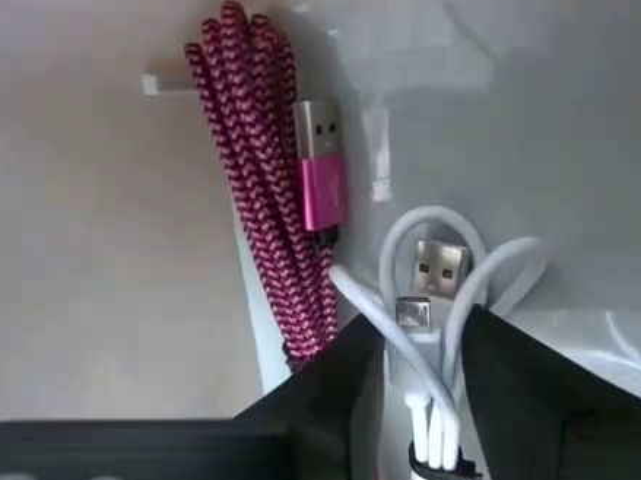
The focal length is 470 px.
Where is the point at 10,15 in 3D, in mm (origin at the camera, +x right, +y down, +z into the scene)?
(-61, -45, 102)

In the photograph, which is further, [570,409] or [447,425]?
[447,425]

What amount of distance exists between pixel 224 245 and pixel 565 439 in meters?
0.11

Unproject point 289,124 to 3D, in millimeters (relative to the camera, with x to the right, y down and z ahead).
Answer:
(-7, -28, 118)

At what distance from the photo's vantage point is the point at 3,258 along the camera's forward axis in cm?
10.2

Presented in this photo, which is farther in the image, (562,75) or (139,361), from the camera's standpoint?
(139,361)

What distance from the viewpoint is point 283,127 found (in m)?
0.12

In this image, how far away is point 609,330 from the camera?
9.7 centimetres

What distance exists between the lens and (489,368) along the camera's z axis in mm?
81

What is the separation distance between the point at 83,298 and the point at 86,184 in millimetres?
26

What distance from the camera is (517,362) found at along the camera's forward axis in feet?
0.23

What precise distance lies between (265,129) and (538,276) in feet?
0.23

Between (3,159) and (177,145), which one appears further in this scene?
(177,145)

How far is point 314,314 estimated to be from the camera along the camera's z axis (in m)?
0.13

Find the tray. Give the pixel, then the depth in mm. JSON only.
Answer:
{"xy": [606, 152], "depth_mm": 87}

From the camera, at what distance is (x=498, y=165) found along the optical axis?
98mm

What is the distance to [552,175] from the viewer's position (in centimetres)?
9.3

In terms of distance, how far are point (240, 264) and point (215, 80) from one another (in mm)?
61
